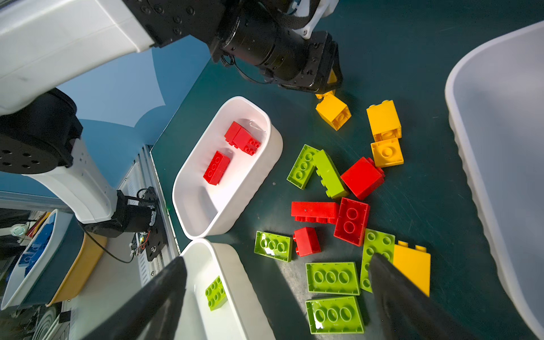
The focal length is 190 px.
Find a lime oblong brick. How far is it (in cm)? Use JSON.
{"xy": [272, 246], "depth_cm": 30.1}
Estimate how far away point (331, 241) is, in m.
0.263
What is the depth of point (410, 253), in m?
0.202
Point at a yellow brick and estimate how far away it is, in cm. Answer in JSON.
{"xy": [386, 149], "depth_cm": 24.8}
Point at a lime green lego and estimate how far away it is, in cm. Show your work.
Location: (335, 316)
Edge pixels: (308, 319), (360, 314)
Size in the image = √((360 − 308)² + (319 − 314)²) = 52 px
Actual size ≈ 6.4 cm
Depth = focal length × actual size / size in the image = 190 × 6.4 / 52 = 23.4 cm
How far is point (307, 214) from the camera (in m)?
0.262
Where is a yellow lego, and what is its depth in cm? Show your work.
Location: (384, 121)
Edge pixels: (380, 104), (388, 139)
Size in the image = √((388 − 380)² + (139 − 104)²) = 36 px
Actual size ≈ 4.5 cm
Depth = focal length × actual size / size in the image = 190 × 4.5 / 36 = 23.8 cm
